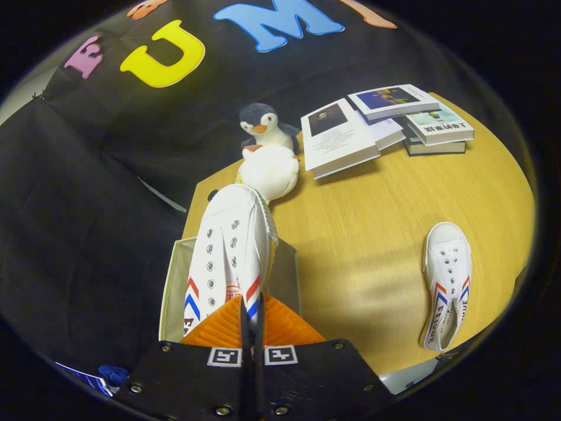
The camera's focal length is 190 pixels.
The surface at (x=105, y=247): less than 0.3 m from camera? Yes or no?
No.

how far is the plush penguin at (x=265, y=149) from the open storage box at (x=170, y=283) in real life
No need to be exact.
0.39 m.

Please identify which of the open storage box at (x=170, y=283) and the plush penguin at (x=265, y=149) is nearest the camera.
The open storage box.

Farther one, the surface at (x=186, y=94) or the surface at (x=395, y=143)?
The surface at (x=186, y=94).

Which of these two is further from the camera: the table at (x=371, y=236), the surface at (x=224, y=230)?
The table at (x=371, y=236).

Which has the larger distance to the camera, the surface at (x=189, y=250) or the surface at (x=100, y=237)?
The surface at (x=100, y=237).

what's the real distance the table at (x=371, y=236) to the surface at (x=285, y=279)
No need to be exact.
0.18 m.

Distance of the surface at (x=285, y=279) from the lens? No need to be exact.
0.31 m.

